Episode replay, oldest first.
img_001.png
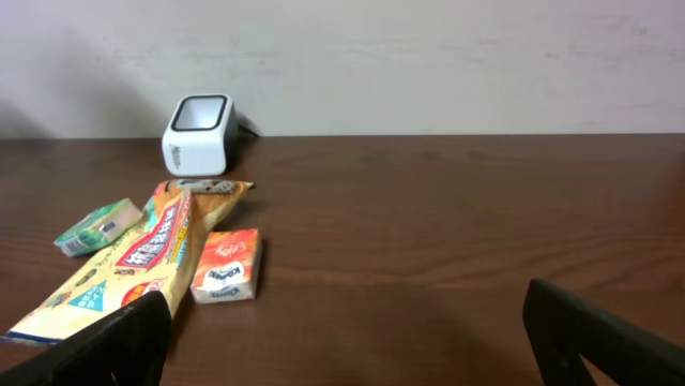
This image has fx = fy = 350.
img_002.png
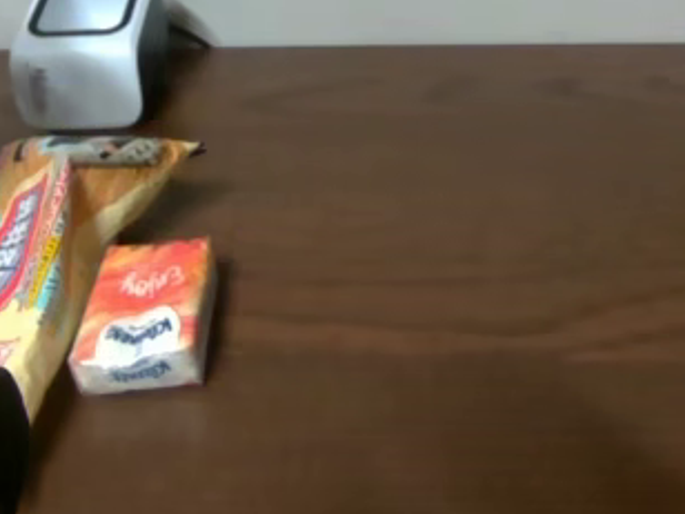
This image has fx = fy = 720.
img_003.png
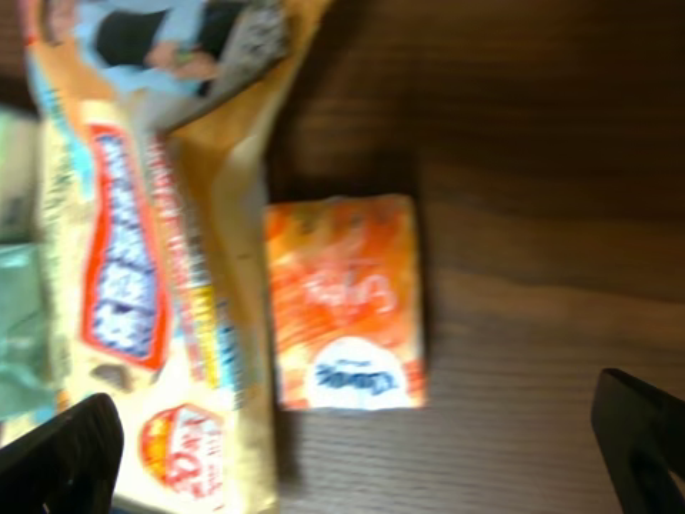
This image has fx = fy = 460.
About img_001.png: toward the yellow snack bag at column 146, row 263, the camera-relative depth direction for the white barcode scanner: closer
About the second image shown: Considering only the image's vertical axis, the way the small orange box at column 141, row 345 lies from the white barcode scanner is down.
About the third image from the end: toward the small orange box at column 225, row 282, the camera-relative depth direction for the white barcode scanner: closer
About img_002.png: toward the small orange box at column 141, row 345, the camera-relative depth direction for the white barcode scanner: closer
